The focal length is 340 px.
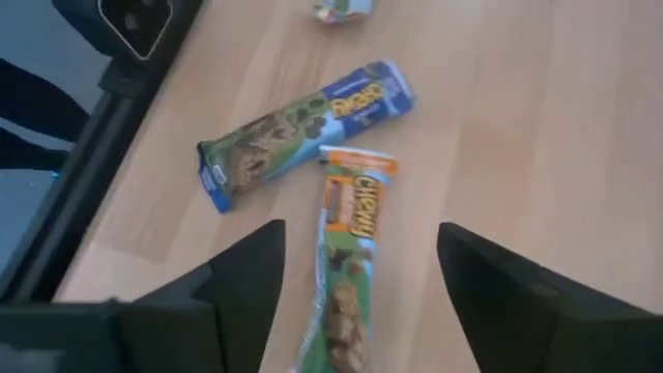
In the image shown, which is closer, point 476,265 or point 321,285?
point 476,265

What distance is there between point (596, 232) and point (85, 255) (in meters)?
0.29

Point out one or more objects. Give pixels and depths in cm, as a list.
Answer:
- orange-and-green wrapped granola bar (347, 259): 16.8 cm

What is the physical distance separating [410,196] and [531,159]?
0.08 m

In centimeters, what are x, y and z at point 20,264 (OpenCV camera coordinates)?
(-16.6, 4.2, 17.7)

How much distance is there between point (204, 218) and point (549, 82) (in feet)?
0.77

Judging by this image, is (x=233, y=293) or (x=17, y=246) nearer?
(x=233, y=293)

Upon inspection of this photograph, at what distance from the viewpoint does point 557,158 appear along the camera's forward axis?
206 millimetres

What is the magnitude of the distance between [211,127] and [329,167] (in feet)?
0.26

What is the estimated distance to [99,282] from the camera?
179 mm

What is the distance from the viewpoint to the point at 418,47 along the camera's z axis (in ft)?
0.74

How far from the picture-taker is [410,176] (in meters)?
0.20

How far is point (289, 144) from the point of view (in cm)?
18.4

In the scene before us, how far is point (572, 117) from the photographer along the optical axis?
21.4cm

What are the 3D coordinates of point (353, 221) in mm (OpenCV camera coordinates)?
(12, 18, 175)

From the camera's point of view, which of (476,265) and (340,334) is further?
(340,334)

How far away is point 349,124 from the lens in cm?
19.2

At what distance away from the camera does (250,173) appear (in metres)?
0.18
